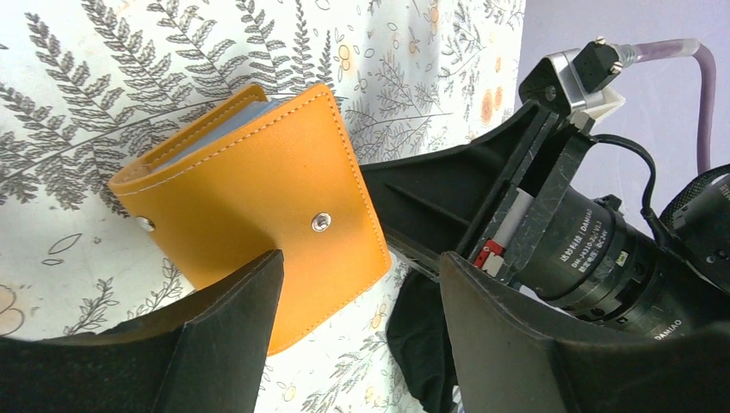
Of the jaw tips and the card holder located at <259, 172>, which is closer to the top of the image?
the card holder located at <259, 172>

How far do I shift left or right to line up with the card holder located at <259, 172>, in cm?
left 3.3 cm

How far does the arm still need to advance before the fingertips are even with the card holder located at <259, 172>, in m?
~0.006 m

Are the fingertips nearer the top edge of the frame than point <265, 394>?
yes

